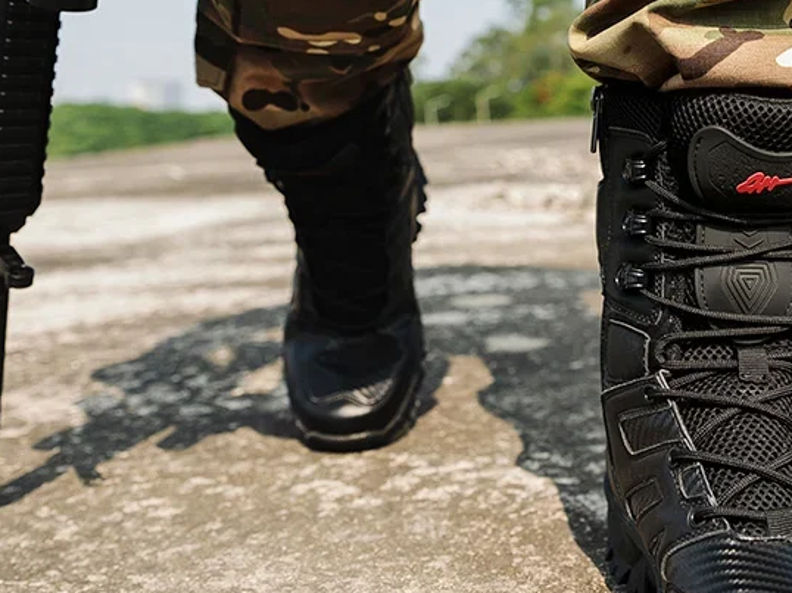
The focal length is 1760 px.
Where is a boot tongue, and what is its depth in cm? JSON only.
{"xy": [767, 211], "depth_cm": 74.1}
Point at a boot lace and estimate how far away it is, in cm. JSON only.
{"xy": [736, 356], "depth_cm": 73.9}
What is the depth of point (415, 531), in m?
0.847
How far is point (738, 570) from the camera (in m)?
0.678
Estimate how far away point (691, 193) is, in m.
0.747
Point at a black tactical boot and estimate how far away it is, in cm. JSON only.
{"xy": [750, 459], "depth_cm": 71.5}
